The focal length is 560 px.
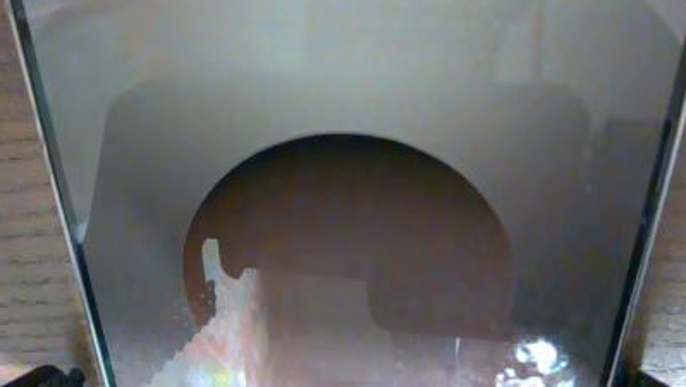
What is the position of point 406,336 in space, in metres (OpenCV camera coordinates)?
(0.010, 0.023, 0.090)

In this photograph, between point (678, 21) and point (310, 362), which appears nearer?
point (678, 21)

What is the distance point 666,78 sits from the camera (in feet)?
0.23

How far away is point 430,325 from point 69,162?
0.06 metres

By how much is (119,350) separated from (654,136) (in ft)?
0.29

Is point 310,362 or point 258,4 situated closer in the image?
point 258,4

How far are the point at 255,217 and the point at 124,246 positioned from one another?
0.071ft

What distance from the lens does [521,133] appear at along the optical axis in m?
0.07

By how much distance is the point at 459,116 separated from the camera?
75mm

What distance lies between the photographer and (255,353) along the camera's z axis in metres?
0.09

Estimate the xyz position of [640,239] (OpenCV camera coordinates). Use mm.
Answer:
(43, 7, 81)

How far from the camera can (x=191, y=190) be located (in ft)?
0.27

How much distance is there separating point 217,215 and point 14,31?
0.118 ft

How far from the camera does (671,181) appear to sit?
7.7cm

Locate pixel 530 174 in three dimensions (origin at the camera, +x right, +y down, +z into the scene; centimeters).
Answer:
(2.6, -0.3, 7.8)

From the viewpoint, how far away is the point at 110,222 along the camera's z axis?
85 mm

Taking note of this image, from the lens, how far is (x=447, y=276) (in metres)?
0.09

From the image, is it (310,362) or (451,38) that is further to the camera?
(310,362)

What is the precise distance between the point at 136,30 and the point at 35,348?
60mm

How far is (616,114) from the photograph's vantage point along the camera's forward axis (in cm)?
7.4
